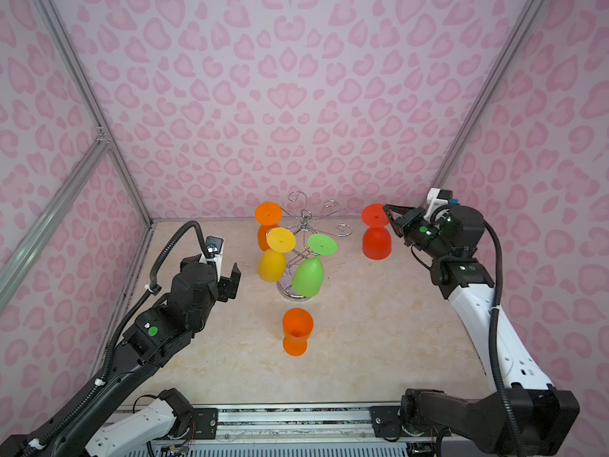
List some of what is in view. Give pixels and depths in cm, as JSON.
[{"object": "orange plastic wine glass", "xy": [297, 321], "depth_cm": 77.6}]
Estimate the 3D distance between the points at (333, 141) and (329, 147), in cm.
2.7
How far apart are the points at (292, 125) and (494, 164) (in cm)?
63.5
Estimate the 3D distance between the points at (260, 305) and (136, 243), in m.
0.606
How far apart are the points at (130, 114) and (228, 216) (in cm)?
52.0
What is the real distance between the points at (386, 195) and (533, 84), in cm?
52.6
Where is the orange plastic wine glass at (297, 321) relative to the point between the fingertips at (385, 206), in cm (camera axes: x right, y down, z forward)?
-22.2, 30.7, 4.4
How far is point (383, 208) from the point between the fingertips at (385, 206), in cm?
0.7
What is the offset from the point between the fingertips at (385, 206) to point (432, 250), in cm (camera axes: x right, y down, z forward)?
5.3, 10.9, -11.9
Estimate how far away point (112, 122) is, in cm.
93.4
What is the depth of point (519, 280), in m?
0.791
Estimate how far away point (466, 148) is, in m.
0.970
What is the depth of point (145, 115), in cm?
91.9
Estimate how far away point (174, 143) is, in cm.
99.2
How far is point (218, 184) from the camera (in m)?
1.131
